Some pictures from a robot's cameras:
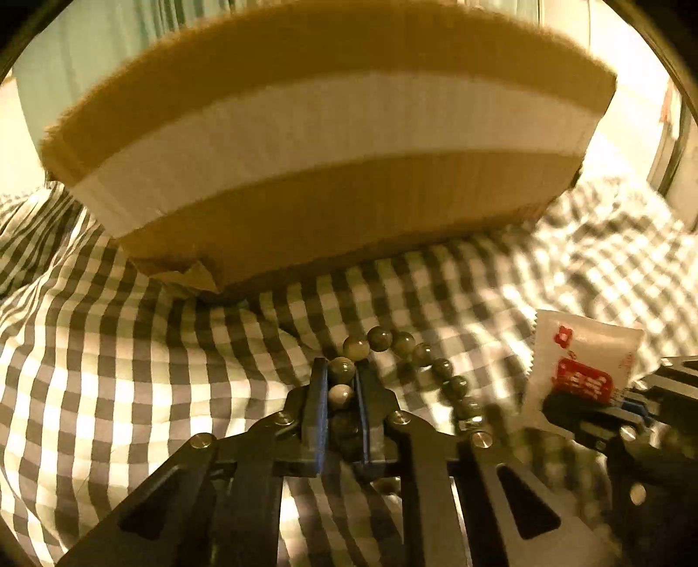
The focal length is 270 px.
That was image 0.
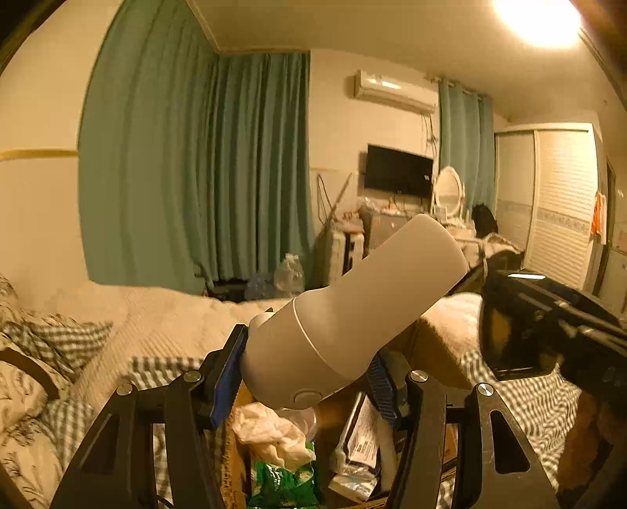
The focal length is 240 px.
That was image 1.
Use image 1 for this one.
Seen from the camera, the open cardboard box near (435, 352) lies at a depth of 278 mm.
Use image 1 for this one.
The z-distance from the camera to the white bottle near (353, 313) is 80 mm.
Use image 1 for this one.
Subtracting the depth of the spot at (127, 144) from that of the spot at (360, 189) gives 1349 mm.
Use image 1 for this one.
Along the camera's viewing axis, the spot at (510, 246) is 1339 mm out.
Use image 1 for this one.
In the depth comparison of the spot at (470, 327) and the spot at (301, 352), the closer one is the spot at (301, 352).
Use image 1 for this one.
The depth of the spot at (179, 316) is 497 mm.
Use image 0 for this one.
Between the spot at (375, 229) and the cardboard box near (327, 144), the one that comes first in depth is the cardboard box near (327, 144).
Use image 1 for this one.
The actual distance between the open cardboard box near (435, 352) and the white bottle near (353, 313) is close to 274 mm.
